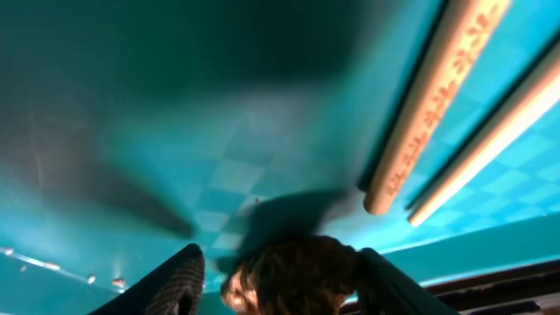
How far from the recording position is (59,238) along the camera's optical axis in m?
0.09

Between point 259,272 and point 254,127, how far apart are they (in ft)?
0.17

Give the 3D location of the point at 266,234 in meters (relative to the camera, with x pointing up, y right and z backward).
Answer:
(-0.028, -0.005, -0.103)

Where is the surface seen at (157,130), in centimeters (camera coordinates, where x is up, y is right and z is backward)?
(0.6, -2.7, -6.1)

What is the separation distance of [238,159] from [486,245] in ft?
0.40

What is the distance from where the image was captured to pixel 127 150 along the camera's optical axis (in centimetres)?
6.4

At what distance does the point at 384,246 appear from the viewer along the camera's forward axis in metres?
0.13

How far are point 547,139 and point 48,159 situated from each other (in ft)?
0.42

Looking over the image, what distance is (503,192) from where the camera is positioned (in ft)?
0.33

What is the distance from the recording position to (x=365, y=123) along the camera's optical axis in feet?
0.22

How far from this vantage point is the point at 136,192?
0.247 feet

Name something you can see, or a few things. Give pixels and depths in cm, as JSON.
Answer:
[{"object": "scrap", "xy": [293, 273], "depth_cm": 8.3}]

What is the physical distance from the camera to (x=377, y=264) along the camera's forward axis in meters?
0.08

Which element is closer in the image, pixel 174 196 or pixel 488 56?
pixel 488 56

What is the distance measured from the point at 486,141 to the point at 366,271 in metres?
0.05

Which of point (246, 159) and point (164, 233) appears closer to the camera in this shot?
point (246, 159)

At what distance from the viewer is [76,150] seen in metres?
0.06

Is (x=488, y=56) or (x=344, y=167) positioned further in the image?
(x=344, y=167)
